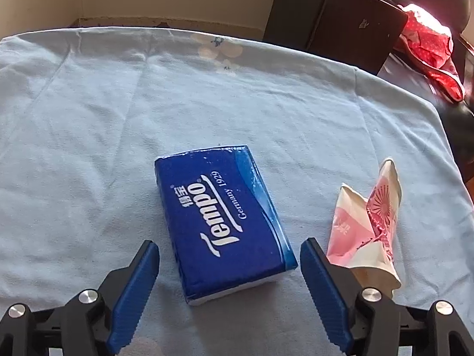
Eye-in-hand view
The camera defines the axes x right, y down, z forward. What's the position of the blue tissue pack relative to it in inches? (0.0, 1.1, 4.5)
